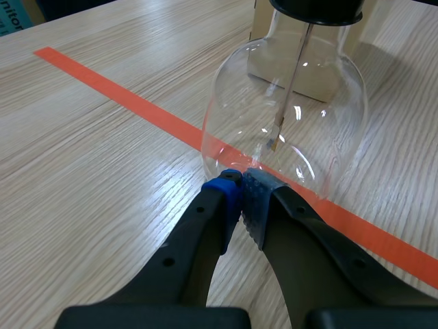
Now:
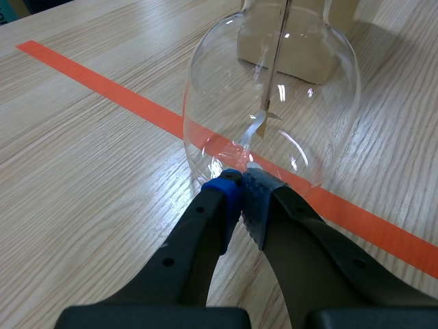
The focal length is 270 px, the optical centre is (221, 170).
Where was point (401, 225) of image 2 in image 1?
[399, 236]
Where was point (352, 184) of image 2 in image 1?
[355, 197]
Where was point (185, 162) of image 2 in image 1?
[200, 170]
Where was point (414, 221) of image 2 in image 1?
[411, 233]
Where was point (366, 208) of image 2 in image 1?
[367, 219]
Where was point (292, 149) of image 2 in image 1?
[299, 162]
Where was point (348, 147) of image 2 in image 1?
[351, 162]
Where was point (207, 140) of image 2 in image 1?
[221, 150]
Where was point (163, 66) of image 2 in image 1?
[176, 77]
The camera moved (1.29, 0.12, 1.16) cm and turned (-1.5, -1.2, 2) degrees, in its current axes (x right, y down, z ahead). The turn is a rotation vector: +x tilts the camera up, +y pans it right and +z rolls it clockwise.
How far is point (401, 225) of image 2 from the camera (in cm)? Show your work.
Match in image 1: (399, 236)
Lens distortion: small
With the camera's turn undone = (399, 236) rotated by (1.5, 1.2, -2) degrees = (408, 223)
Shift in x = 408 - 401 = 7 px, too small to triangulate
Estimated depth: about 16.3 cm
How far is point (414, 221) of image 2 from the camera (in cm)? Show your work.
Match in image 1: (411, 233)
Lens distortion: small
With the camera's turn undone = (411, 233) rotated by (1.5, 1.2, -2) degrees = (421, 220)
Shift in x = 421 - 414 = 7 px, too small to triangulate
Estimated depth: about 16.5 cm
